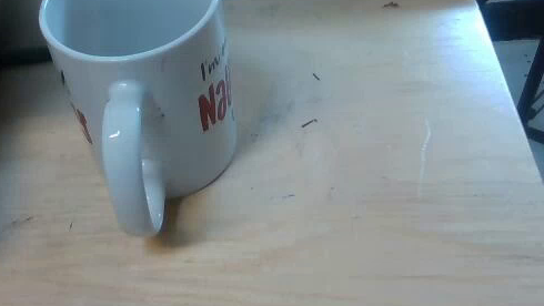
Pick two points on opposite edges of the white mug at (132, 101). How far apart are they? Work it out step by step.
Actual size ≈ 7.5 cm
Opposite edges: (74, 109), (230, 89)
Size in the image = √((230 - 74)² + (109 - 89)²) = 157 px
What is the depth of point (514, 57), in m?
1.357
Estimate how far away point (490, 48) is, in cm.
38.8
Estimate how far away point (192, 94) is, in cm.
30.5
